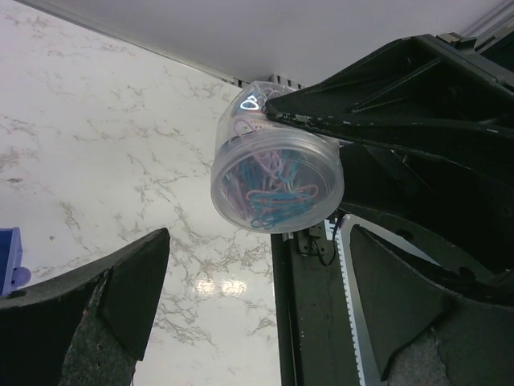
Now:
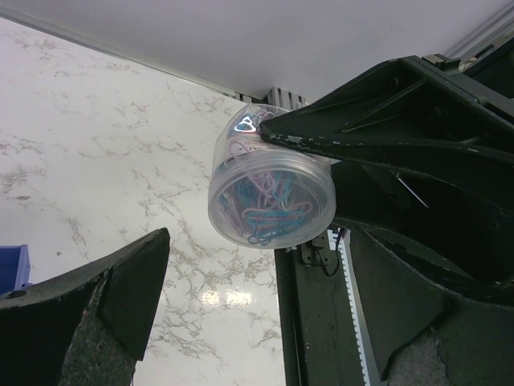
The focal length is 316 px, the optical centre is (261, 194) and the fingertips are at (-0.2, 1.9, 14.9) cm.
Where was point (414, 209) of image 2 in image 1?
[422, 195]
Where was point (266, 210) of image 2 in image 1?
[271, 192]
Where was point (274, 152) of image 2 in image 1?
[281, 130]
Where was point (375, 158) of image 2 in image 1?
[386, 139]
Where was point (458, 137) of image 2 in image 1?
[474, 119]
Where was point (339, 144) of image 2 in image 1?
[349, 124]
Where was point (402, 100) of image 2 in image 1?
[414, 79]
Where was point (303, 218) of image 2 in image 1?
[309, 201]
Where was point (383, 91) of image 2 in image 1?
[394, 70]
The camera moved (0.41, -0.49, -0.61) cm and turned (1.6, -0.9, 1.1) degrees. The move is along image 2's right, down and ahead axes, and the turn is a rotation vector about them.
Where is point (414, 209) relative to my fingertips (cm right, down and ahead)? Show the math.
Same point in image 1: (422, 195)
Lens distortion: small
Corrected for the turn = (422, 195) rotated by (-1.6, 0.9, -1.1) degrees = (428, 201)
Disparity in x = 428 - 414 = 14 px
Pixels from centre = 428 - 261 = 167 px
Depth = (focal length · move right - pixels from centre · move ahead) / disparity = (316 · 0.41 - 167 · (-0.61)) / 14 = (129.56 - (-101.87)) / 14 = 231.43 / 14 = 16.5 cm
Right of the camera = (x - centre x) · depth / focal length = (414 - 261) · 16.5 / 316 = 8.0 cm
Down from the camera = (y - centre y) · depth / focal length = (209 - 194) · 16.5 / 316 = 0.8 cm
Offset = (right, down, depth) - fingertips = (8.0, 0.8, 16.5) - (-0.2, 1.9, 14.9) = (8.2, -1.1, 1.6) cm
Between the fingers? no
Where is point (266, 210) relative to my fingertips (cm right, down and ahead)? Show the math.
Same point in image 1: (271, 192)
Lens distortion: small
Corrected for the turn = (271, 192) rotated by (-1.6, 0.9, -1.1) degrees = (276, 201)
Disparity in x = 276 - 266 = 10 px
Pixels from centre = 276 - 261 = 15 px
Depth = (focal length · move right - pixels from centre · move ahead) / disparity = (316 · 0.41 - 15 · (-0.61)) / 10 = (129.56 - (-9.15)) / 10 = 138.71 / 10 = 13.9 cm
Right of the camera = (x - centre x) · depth / focal length = (266 - 261) · 13.9 / 316 = 0.2 cm
Down from the camera = (y - centre y) · depth / focal length = (210 - 194) · 13.9 / 316 = 0.7 cm
Offset = (right, down, depth) - fingertips = (0.2, 0.7, 13.9) - (-0.2, 1.9, 14.9) = (0.4, -1.2, -1.0) cm
Between the fingers? maybe
